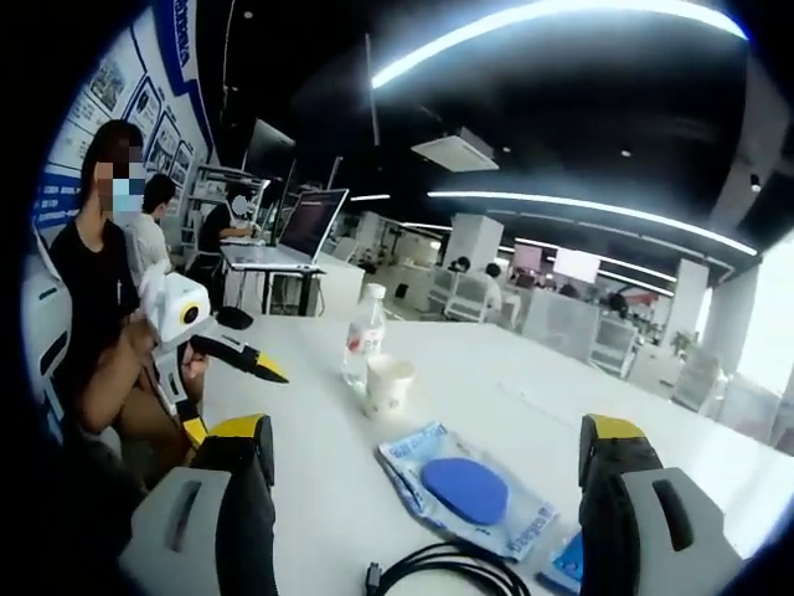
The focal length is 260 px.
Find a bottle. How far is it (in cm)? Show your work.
Location: (367, 325)
Edges: (349, 332), (381, 341)
Size in pixels = √((381 − 349)² + (341 − 332)²) = 33 px
Actual size ≈ 5.4 cm
Depth = focal length × actual size / size in pixels = 260 × 5.4 / 33 = 42.5 cm
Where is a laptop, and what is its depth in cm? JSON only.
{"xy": [307, 229], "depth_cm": 76.6}
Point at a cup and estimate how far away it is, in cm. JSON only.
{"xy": [390, 375], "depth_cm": 33.0}
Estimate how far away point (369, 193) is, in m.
5.375
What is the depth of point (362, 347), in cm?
40.5
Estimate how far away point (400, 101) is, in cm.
247.6
